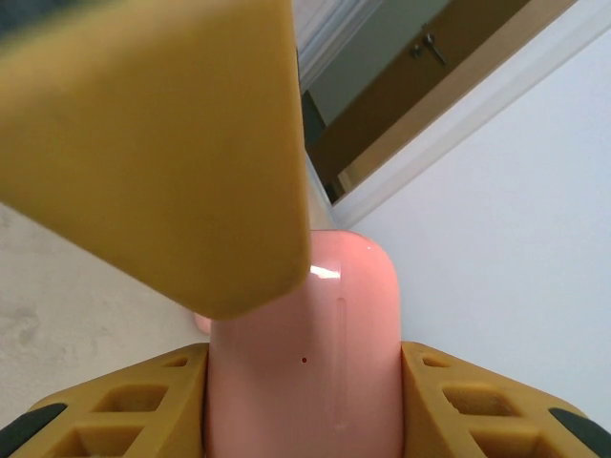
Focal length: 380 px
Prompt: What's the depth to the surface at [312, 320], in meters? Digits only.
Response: 0.080

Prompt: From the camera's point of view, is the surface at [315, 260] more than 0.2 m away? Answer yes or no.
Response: no

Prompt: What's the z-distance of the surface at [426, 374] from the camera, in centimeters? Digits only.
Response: 7.5

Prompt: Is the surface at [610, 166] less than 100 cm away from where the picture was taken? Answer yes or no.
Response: yes

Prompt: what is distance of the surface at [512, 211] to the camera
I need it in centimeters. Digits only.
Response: 56.3

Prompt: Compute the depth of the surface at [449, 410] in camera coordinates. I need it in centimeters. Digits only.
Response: 6.3

